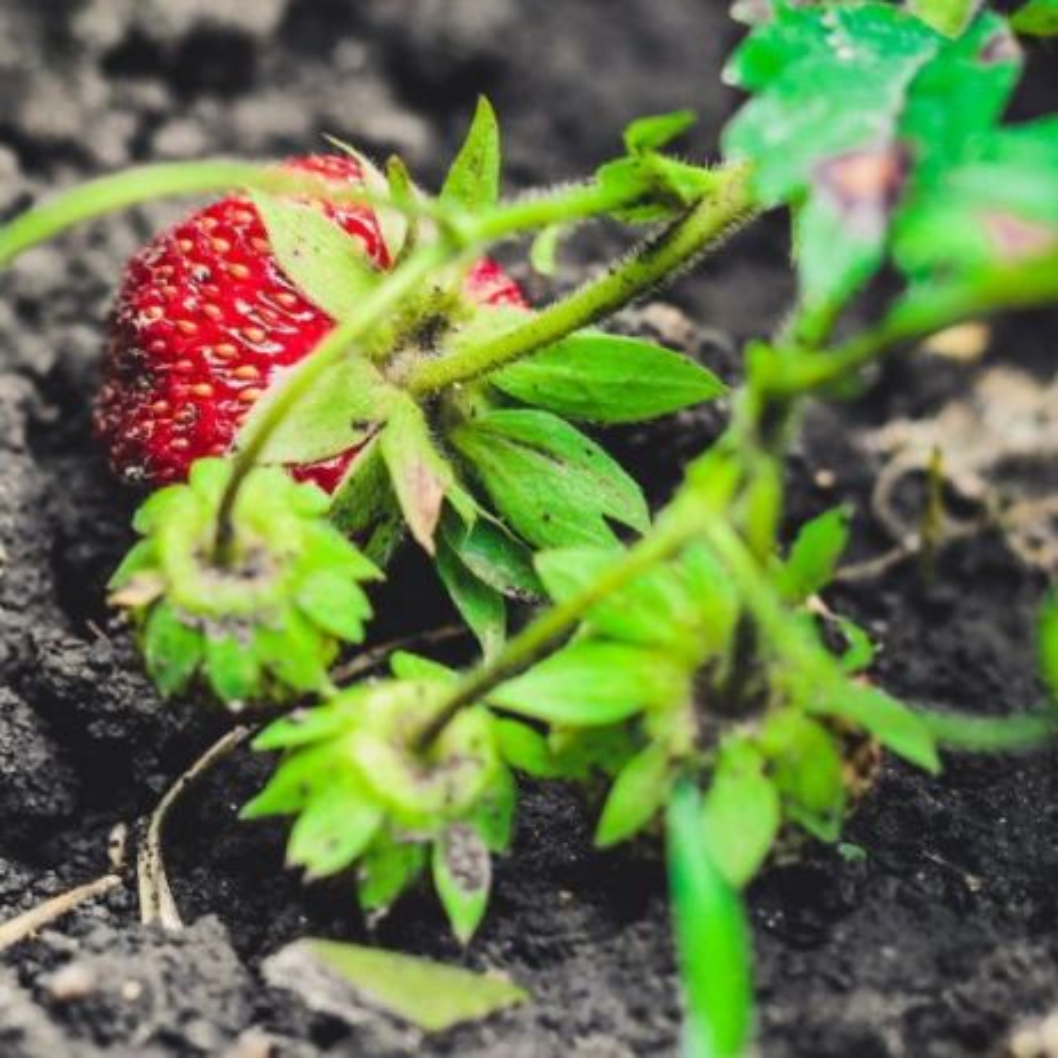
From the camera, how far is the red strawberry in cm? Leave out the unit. 21.2
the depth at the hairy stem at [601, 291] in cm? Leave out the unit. 20.2
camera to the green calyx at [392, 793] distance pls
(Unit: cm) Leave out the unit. 17.7
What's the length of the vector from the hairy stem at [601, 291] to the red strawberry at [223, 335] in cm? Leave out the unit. 3.0
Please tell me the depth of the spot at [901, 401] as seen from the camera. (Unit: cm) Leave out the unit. 26.5
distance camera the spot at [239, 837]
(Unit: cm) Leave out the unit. 20.2
